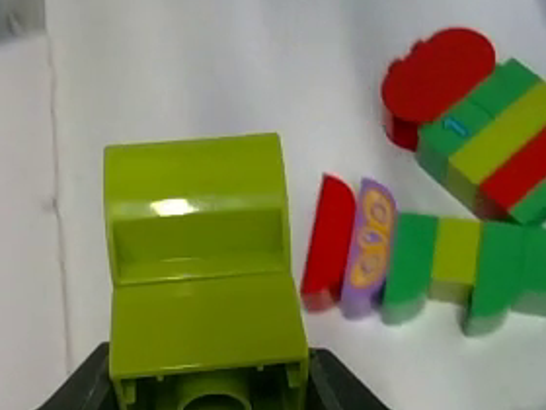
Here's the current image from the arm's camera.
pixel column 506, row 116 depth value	37.9 cm
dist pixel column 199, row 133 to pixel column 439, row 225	15.1 cm
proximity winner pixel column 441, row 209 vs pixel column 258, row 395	pixel column 258, row 395
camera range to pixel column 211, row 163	13.4 cm
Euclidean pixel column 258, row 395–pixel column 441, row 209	27.3 cm
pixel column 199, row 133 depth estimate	43.9 cm
